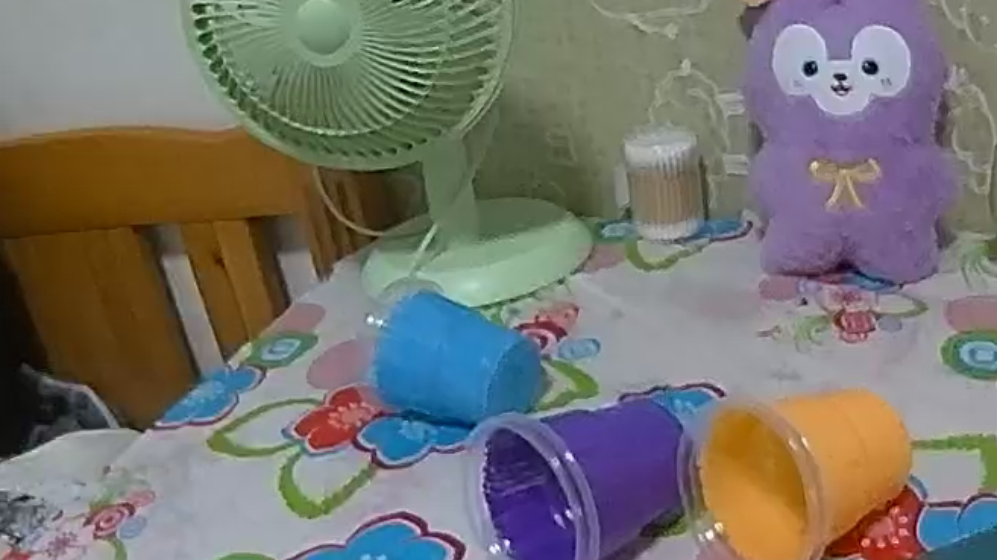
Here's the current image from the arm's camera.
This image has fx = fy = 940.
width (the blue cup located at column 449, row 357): 6.2 cm
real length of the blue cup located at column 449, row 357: 9.1 cm
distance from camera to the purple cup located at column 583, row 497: 34.7 cm
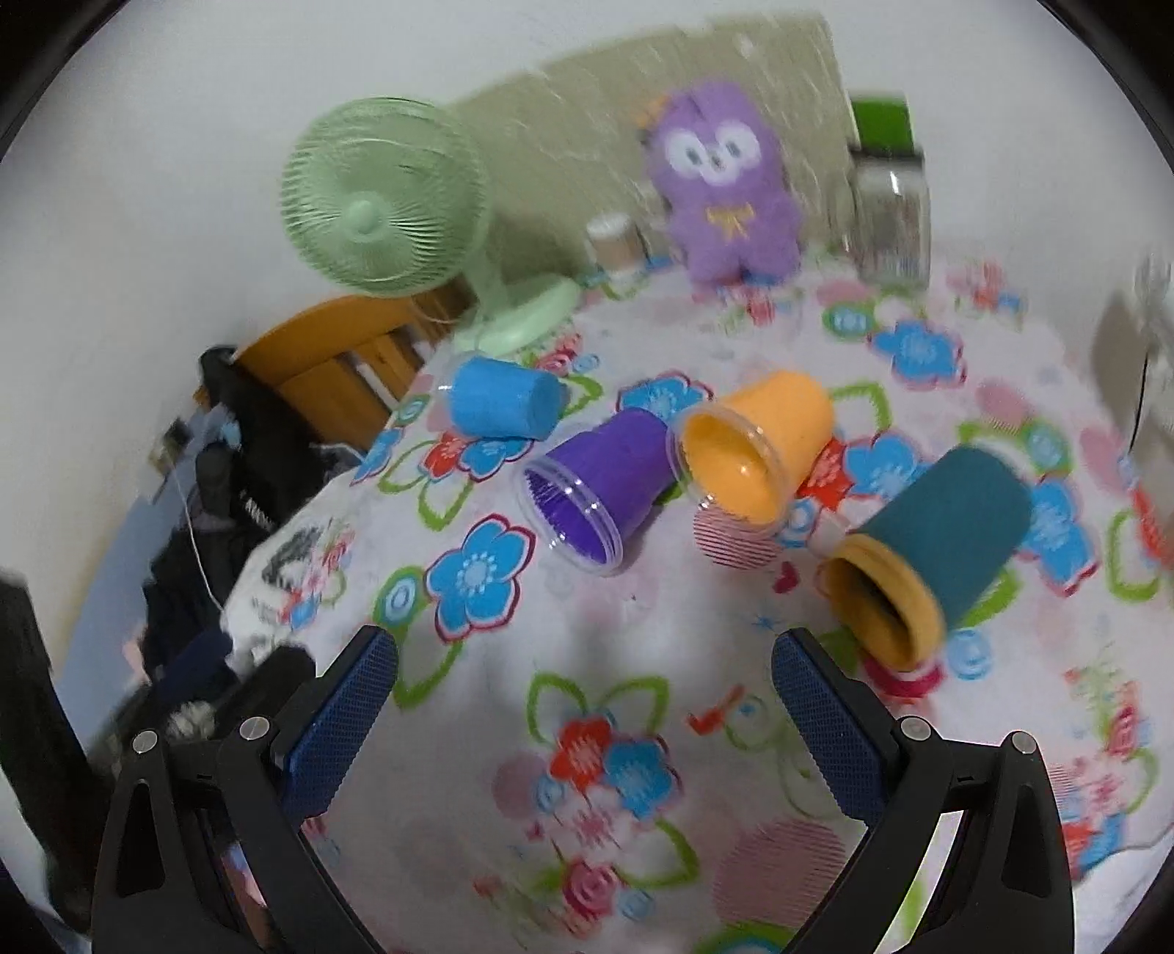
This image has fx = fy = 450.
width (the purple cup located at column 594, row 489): 5.9 cm
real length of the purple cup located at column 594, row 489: 8.9 cm
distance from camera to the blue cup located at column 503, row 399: 32.3 cm
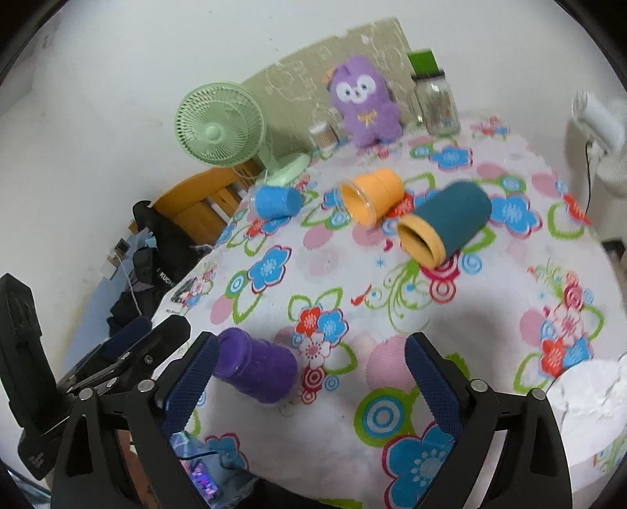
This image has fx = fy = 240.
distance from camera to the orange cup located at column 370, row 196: 28.3 cm
